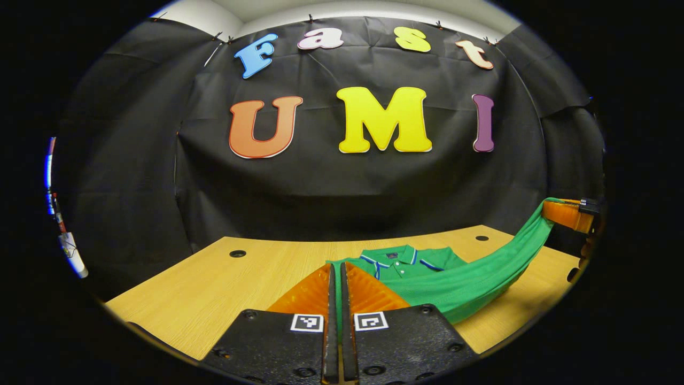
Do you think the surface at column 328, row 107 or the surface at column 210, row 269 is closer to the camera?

The surface at column 210, row 269 is closer.

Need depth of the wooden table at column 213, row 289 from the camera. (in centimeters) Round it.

Roughly 25 centimeters from the viewpoint.

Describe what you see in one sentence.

A green collared shirt is being held by grippers over a light wooden table, with colorful letters on a black backdrop behind it.

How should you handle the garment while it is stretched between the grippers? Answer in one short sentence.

Keep a firm grip and move slowly, without pulling the fabric too tight.

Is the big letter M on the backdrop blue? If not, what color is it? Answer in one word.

Yellow.

